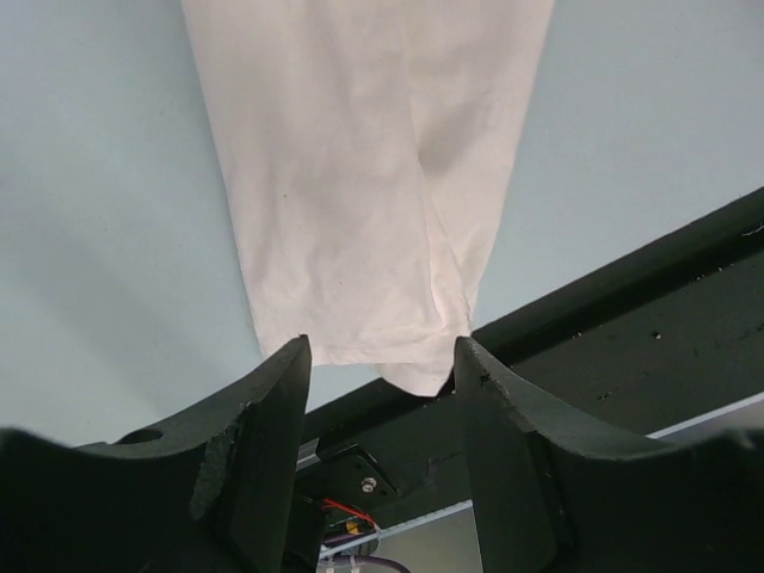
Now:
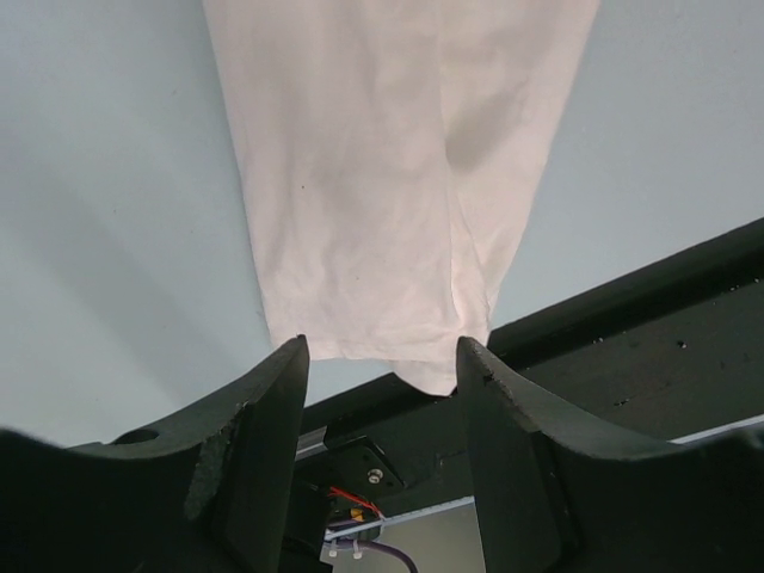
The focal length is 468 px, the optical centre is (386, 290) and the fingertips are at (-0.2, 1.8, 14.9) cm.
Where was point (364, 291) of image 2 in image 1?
[348, 295]
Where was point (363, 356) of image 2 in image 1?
[350, 361]
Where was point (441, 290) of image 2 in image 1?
[421, 291]
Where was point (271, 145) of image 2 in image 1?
[254, 157]
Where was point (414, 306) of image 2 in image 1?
[397, 307]
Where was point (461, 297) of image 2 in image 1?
[441, 298]
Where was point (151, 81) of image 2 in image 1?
[137, 103]
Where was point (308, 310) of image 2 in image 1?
[295, 317]
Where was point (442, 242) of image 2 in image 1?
[420, 244]
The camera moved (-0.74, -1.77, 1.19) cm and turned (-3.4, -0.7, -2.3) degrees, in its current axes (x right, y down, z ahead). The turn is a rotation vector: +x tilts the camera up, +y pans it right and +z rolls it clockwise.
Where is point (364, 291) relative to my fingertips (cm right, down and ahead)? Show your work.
In image 1: (348, 295)
Lens distortion: small
With the camera's turn undone = (348, 295) rotated by (3.4, 0.7, 2.3) degrees = (354, 266)
Disparity in y = 266 - 291 = -25 px
Pixels from centre = 266 - 290 = -24 px
Depth = (focal length × move down - pixels from centre × move ahead) / disparity = (468 × (-1.77) - (-24) × 1.19) / (-25) = (-828.36 - (-28.56)) / (-25) = -799.8 / (-25) = 32.0 cm
Right of the camera = (x - centre x) × depth / focal length = (364 - 386) × 32.0 / 468 = -1.5 cm
Down from the camera = (y - centre y) × depth / focal length = (291 - 290) × 32.0 / 468 = 0.1 cm
Offset = (right, down, depth) - fingertips = (-1.5, 0.1, 32.0) - (-0.2, 1.8, 14.9) = (-1.3, -1.7, 17.1) cm
Between the fingers? no
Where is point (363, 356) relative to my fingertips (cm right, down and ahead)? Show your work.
In image 1: (350, 361)
Lens distortion: small
With the camera's turn undone = (350, 361) rotated by (3.4, 0.7, 2.3) degrees = (354, 331)
Disparity in y = 331 - 356 = -25 px
Pixels from centre = 331 - 290 = 41 px
Depth = (focal length × move down - pixels from centre × move ahead) / disparity = (468 × (-1.77) - 41 × 1.19) / (-25) = (-828.36 - 48.79) / (-25) = -877.15 / (-25) = 35.1 cm
Right of the camera = (x - centre x) × depth / focal length = (363 - 386) × 35.1 / 468 = -1.7 cm
Down from the camera = (y - centre y) × depth / focal length = (356 - 290) × 35.1 / 468 = 5.0 cm
Offset = (right, down, depth) - fingertips = (-1.7, 5.0, 35.1) - (-0.2, 1.8, 14.9) = (-1.5, 3.2, 20.2) cm
Between the fingers? no
